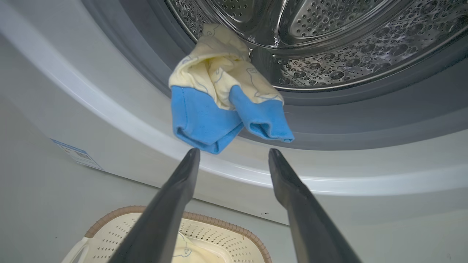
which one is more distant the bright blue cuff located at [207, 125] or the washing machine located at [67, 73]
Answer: washing machine
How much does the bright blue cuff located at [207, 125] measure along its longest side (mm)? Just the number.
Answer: 60
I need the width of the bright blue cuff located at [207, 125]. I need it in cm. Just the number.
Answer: 4.2
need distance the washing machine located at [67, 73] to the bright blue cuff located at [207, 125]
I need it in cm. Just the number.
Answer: 15.0
